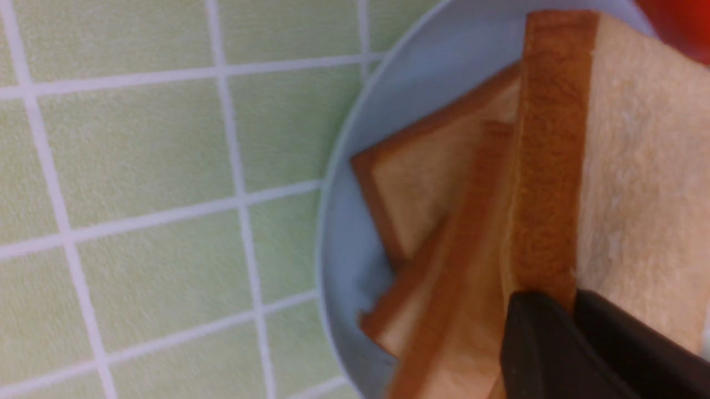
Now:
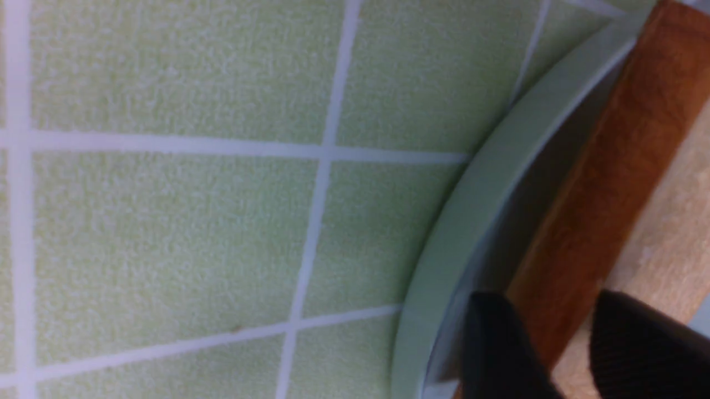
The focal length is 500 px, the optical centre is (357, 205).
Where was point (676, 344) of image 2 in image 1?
on the gripper
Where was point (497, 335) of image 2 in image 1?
on the gripper
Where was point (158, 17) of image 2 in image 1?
out of view
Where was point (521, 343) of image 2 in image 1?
on the gripper
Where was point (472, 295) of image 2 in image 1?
on the gripper
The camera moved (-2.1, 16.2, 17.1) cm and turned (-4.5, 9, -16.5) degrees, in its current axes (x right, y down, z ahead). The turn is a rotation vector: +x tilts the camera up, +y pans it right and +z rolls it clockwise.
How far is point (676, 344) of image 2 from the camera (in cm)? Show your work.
In image 1: it moves with the camera, so can't triangulate
Estimated depth ≈ 9.0 cm
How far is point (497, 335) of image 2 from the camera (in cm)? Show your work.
In image 1: it moves with the camera, so can't triangulate
Estimated depth ≈ 9.2 cm
